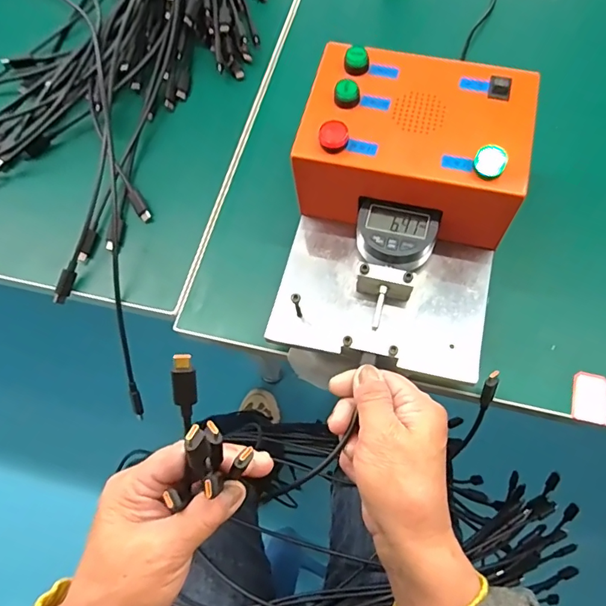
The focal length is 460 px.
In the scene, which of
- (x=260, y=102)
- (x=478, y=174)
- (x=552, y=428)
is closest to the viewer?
(x=478, y=174)

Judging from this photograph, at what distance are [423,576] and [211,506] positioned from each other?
11.7 cm

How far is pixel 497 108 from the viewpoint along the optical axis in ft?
1.01

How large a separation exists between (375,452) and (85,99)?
0.39 metres

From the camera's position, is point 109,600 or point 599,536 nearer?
point 109,600

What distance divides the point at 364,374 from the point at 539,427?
1.40 m

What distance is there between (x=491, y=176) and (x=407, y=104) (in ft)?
0.26

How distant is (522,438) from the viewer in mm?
1440

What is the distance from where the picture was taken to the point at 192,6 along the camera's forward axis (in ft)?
1.51

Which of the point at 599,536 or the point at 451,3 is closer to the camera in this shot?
the point at 451,3

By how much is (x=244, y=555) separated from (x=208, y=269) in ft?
1.06

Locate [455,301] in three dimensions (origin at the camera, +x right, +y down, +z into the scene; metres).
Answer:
(0.110, 0.000, 0.325)

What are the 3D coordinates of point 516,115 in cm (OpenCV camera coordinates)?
(14.3, -12.4, 30.4)

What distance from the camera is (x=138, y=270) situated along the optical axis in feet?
1.29

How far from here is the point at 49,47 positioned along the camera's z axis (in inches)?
19.44

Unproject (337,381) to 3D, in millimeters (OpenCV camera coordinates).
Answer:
(23, 51, 293)

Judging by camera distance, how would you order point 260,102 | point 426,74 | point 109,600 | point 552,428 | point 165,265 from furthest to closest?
point 552,428
point 260,102
point 165,265
point 426,74
point 109,600

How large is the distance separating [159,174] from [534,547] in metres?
0.49

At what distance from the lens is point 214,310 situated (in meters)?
0.37

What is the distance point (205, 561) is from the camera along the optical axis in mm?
472

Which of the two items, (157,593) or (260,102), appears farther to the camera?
(260,102)

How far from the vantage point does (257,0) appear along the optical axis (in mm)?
500

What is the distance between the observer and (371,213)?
1.065 feet
